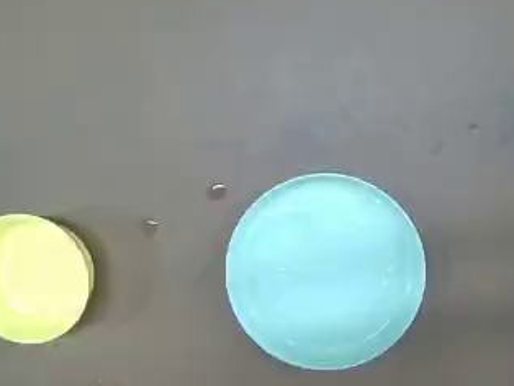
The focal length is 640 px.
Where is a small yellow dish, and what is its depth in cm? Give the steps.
Position in the image: (25, 269)
Edges: (26, 215), (26, 342)
Span in the image = 342 - 215 = 127 px
Physical span ~ 11.8 cm
Depth = focal length * physical span / span in the image = 640 * 11.8 / 127 = 59.5 cm
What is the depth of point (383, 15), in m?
0.558
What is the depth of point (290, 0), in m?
0.558
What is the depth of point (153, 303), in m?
0.613
